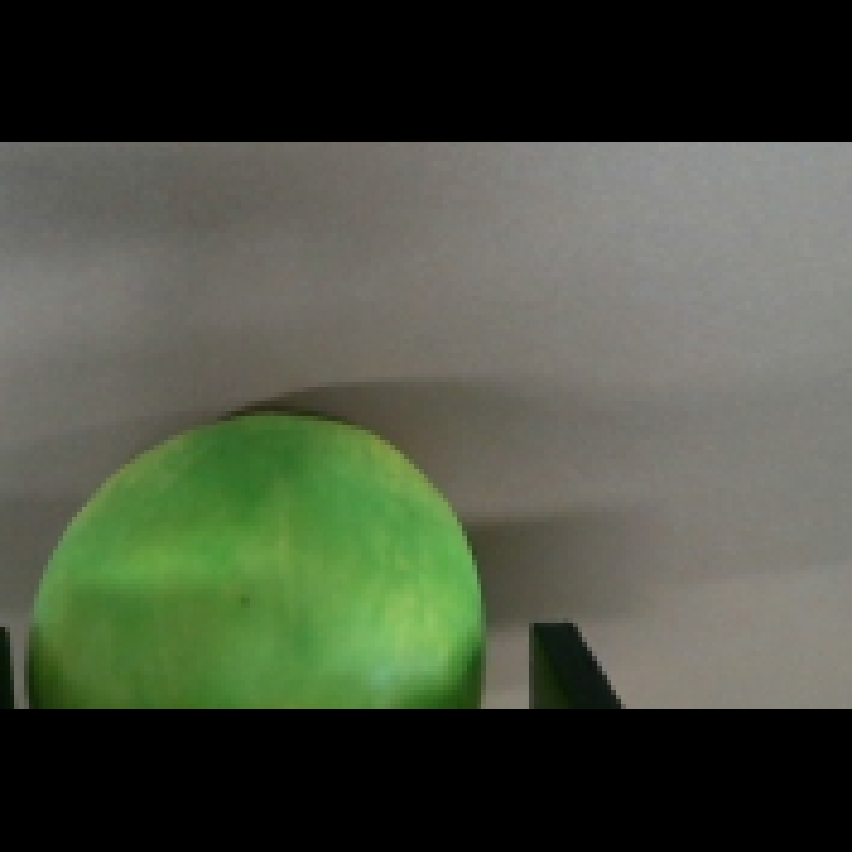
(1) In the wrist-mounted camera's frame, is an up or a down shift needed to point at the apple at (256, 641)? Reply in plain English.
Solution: The gripper, to aim squarely at the apple at (256, 641), must move in the image up.
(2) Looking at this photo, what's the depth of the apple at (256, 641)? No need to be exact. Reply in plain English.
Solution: The apple at (256, 641) appears at a camera distance of 0.12 metres.
